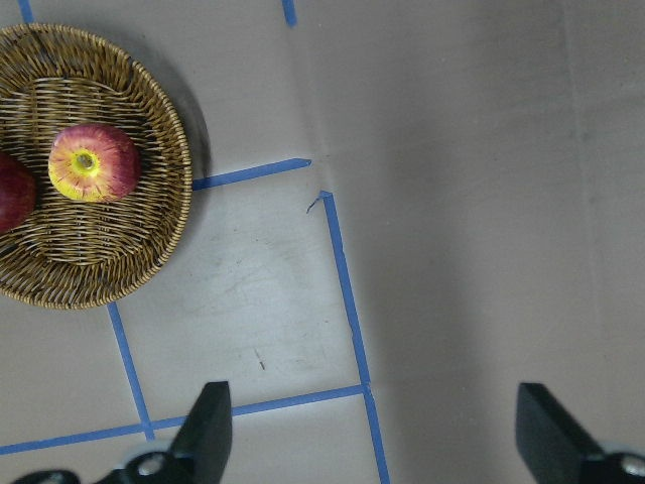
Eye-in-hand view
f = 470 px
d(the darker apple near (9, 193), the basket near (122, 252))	0.104 metres
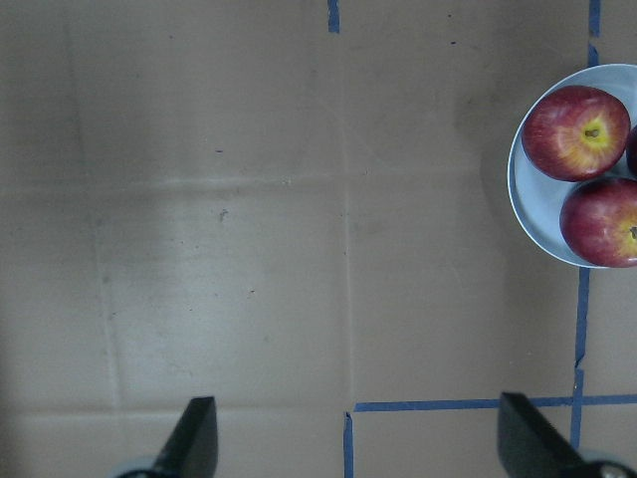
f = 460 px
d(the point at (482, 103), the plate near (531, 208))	0.109 metres
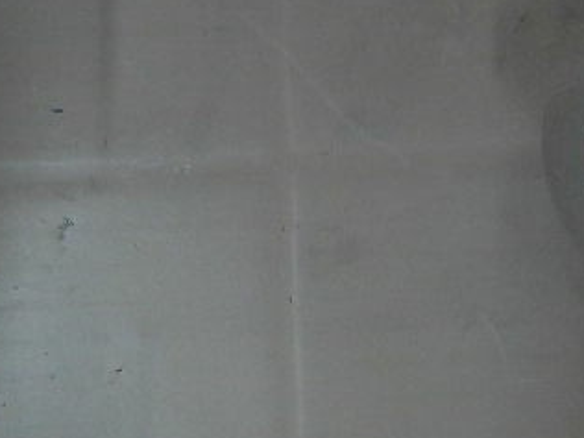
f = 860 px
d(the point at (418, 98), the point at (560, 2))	0.083 metres
